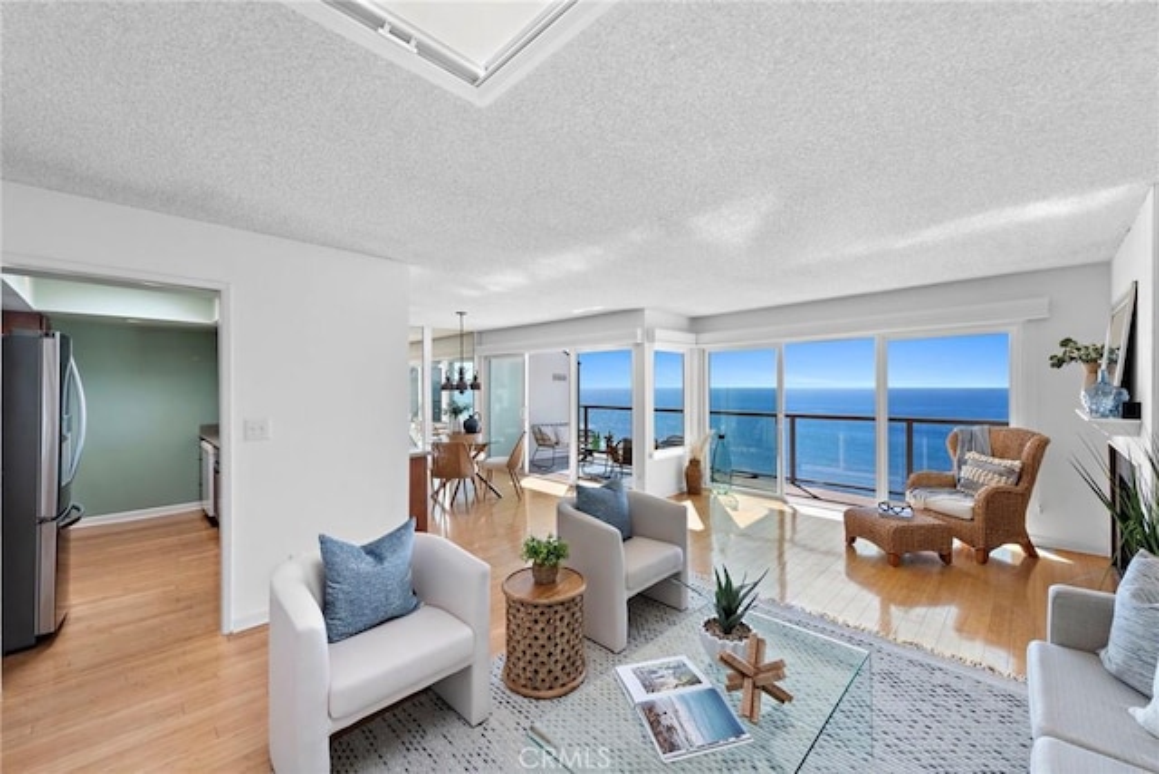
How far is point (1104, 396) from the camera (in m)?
2.594
